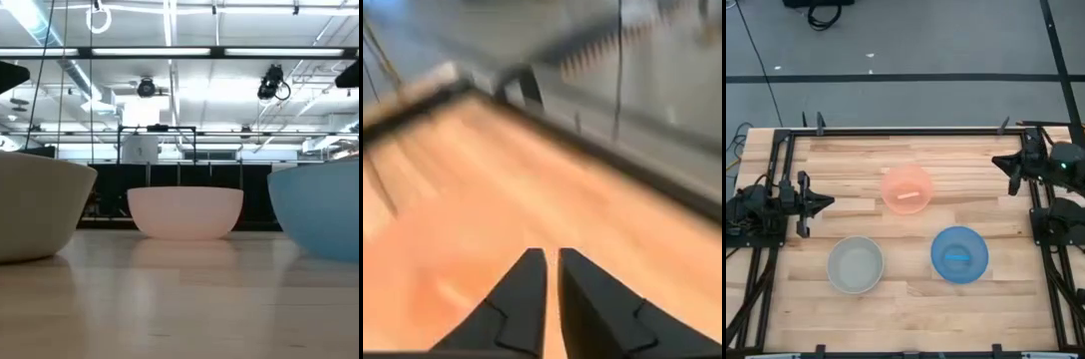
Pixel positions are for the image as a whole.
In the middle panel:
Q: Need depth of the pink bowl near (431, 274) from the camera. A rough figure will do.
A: ~45cm.
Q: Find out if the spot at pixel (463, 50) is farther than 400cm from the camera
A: No.
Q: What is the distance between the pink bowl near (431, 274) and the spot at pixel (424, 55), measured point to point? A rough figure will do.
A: ~304cm.
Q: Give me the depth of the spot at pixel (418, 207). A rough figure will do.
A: ~54cm.
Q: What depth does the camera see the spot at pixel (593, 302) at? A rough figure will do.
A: ~8cm.
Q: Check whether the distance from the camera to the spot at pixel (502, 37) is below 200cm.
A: No.
